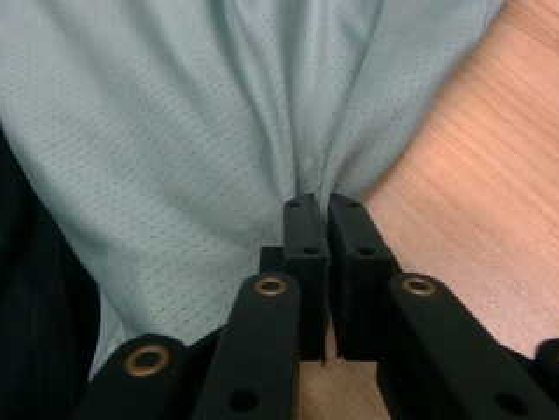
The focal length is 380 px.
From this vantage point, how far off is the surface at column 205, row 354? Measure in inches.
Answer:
2.6 in.
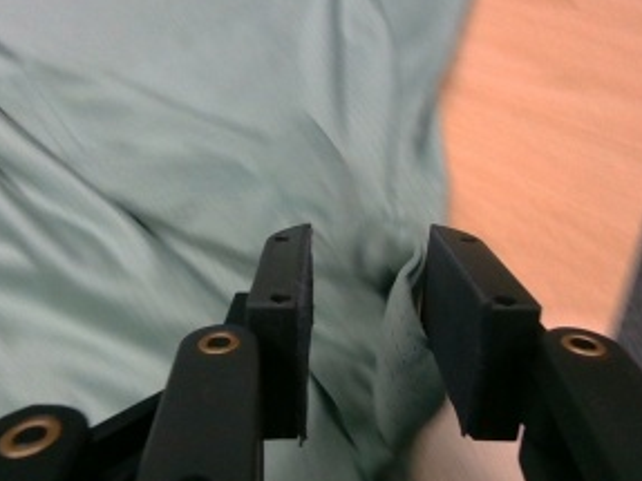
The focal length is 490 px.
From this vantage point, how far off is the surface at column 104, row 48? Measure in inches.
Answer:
8.5 in.
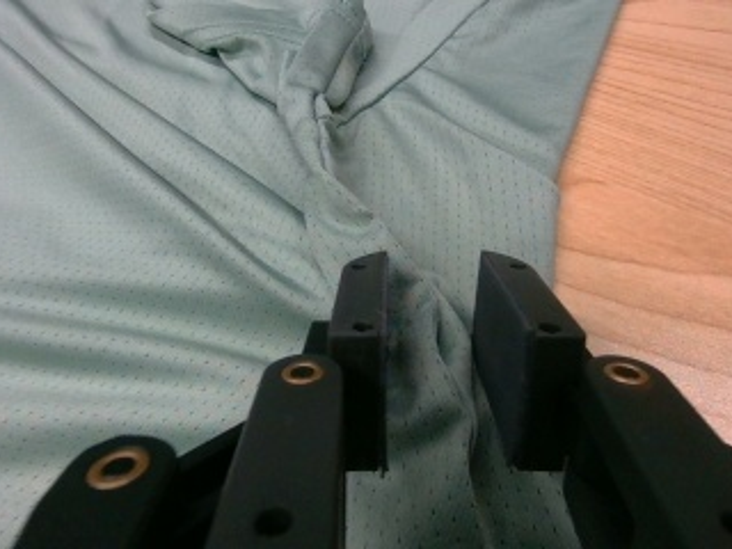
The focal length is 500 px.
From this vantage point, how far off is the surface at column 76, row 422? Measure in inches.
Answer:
3.9 in.
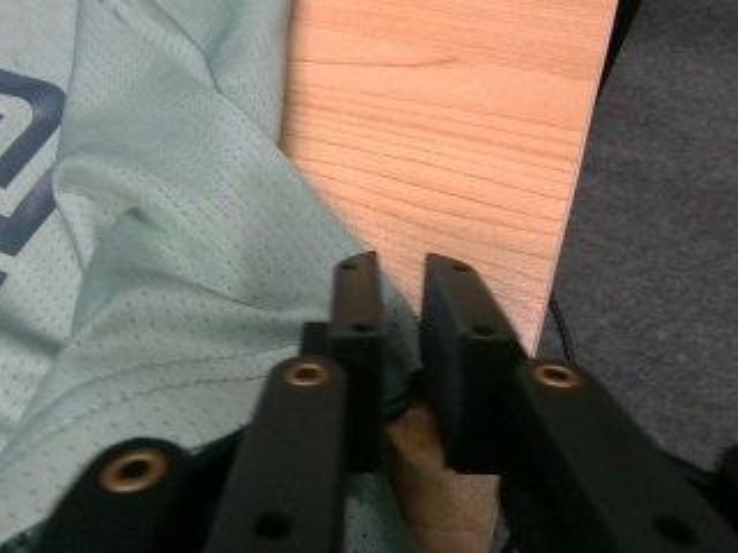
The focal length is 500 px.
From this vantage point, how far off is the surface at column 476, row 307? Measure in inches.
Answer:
3.2 in.
